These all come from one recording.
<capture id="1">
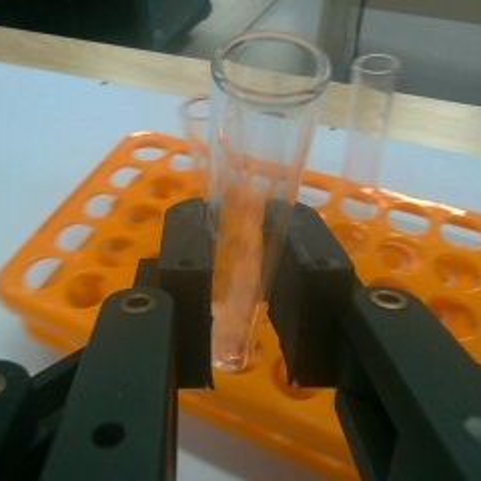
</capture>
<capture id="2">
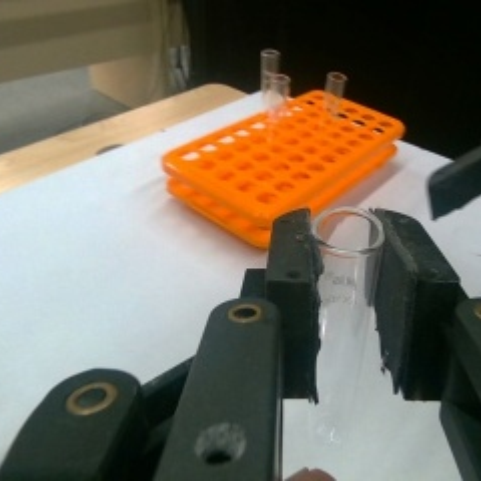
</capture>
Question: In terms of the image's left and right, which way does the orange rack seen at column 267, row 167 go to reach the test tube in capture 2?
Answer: right

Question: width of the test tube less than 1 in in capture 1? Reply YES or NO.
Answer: YES

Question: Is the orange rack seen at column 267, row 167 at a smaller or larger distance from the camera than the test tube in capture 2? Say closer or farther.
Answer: farther

